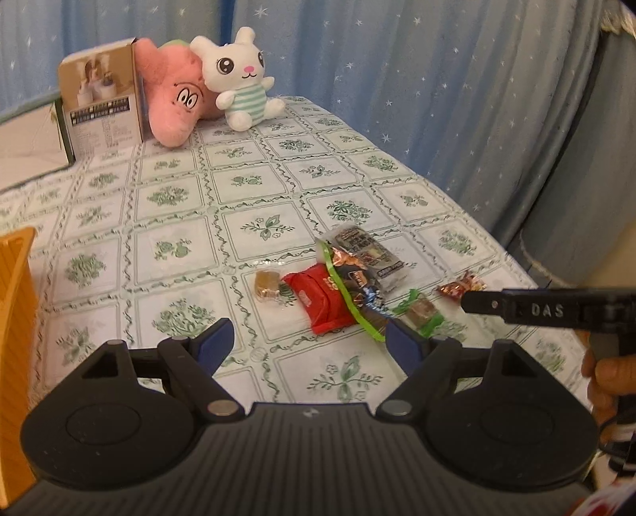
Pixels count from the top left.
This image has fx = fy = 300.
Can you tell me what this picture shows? A black gripper faces a table with a green-and-white patterned cloth, where small wrapped snacks lie in the middle and plush toys sit beside a printed box at the back, in front of blue starry curtains.
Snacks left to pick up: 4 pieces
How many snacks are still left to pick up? There are 4 pieces left to pick up.
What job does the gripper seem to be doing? It seems to be getting ready to pick up the small wrapped snacks from the table.
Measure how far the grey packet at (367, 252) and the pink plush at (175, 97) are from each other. 0.401 m
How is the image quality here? The scene is fairly evenly lit and mostly clear, though a little soft in the details.
